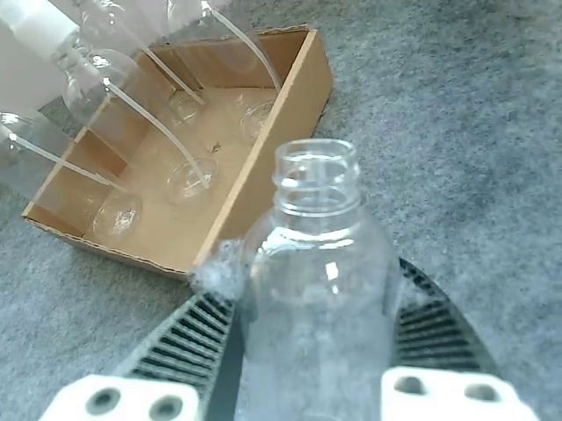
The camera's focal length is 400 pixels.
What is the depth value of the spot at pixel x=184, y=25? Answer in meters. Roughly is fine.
Its depth is about 0.19 meters.

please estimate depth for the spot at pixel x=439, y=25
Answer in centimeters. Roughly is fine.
It's 24 centimeters away.

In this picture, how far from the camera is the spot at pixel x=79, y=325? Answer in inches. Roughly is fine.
Approximately 9 inches.

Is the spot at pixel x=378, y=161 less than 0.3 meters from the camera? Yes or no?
Yes.

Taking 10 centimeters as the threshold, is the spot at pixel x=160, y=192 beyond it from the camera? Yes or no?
Yes.

